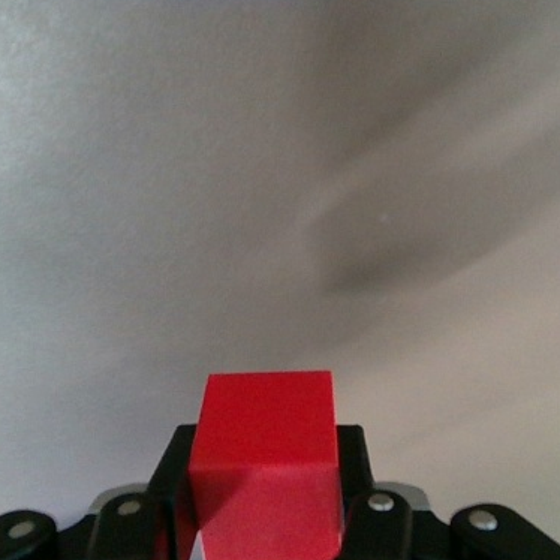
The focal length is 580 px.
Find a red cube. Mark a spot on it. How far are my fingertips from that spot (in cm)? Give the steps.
Where the fingertips would meet: at (269, 454), depth ≈ 16.4 cm
Red cube: at (265, 473), depth ≈ 12.9 cm
Ahead = object depth - fingertip depth = 12.9 - 16.4 = -3.5 cm
Right of the fingertips ≈ 0.2 cm
Down from the fingertips ≈ -0.8 cm
Total distance = √(ahead² + right² + down²) = √((-3.5)² + 0.2² + (-0.8)²) = 3.6 cm
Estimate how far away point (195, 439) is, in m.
0.138
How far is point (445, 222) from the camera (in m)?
0.182
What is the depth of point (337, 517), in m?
0.134
